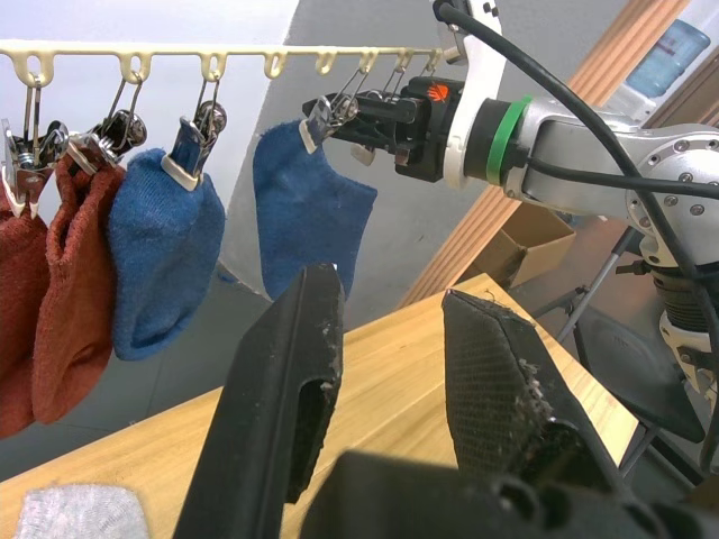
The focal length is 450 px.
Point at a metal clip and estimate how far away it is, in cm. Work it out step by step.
Pixel: (198, 135)
Opposite edges: (180, 124), (216, 140)
Apparent span = √((216 − 180)² + (140 − 124)²) = 39 px
Physical span ≈ 1.6 cm
Distance from the camera = focal length × physical span / apparent span = 450 × 1.6 / 39 = 18.5 cm
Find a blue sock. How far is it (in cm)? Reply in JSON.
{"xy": [165, 229], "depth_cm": 22.0}
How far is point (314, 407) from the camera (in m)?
0.065
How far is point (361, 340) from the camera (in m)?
0.519
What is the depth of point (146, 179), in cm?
20.8
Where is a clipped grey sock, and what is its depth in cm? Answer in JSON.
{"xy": [71, 511], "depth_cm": 30.4}
